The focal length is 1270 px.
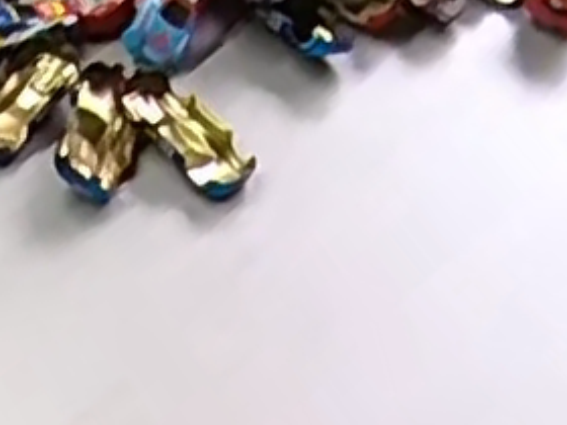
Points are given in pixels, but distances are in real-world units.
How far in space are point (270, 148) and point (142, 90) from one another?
5.9cm

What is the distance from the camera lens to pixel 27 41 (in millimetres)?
524

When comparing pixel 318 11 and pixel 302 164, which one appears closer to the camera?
pixel 302 164

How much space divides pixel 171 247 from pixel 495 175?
143 mm

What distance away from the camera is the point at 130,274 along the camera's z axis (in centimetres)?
47.3

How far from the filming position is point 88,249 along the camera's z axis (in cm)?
47.5

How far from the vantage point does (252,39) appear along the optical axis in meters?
0.566

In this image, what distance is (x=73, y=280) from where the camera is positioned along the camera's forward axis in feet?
1.527

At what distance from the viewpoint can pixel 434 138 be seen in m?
0.543

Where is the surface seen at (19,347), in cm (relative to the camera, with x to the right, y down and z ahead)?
(-9.3, 4.8, 44.5)

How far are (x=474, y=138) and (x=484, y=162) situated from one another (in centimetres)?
1.4

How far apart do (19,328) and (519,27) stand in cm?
28.0

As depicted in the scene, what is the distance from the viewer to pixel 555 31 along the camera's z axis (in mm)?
597

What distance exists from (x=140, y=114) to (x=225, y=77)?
0.163 feet

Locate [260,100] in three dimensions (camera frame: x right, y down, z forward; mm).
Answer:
(-10, -48, 539)

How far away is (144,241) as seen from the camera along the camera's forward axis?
0.484m

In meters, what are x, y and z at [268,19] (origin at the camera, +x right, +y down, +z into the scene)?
(-0.007, -0.085, 0.560)

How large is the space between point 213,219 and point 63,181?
0.198 ft

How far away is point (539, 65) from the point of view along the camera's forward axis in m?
0.594
